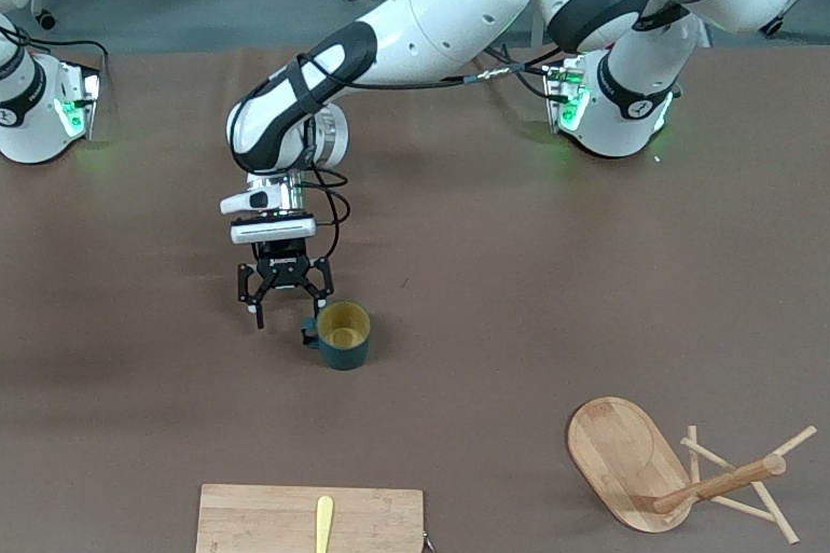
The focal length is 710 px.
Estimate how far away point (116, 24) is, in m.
2.468
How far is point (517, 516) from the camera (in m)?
1.053
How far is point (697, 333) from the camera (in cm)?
115.4
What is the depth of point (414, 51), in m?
0.791
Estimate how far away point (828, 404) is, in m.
1.112
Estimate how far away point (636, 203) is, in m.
1.239
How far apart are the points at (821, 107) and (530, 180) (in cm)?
57.5
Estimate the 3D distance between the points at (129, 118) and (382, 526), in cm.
88.0
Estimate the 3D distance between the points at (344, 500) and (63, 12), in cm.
223.5
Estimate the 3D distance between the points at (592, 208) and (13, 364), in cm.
101.5
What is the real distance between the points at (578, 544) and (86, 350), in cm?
82.1
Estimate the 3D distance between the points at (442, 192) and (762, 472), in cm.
69.0
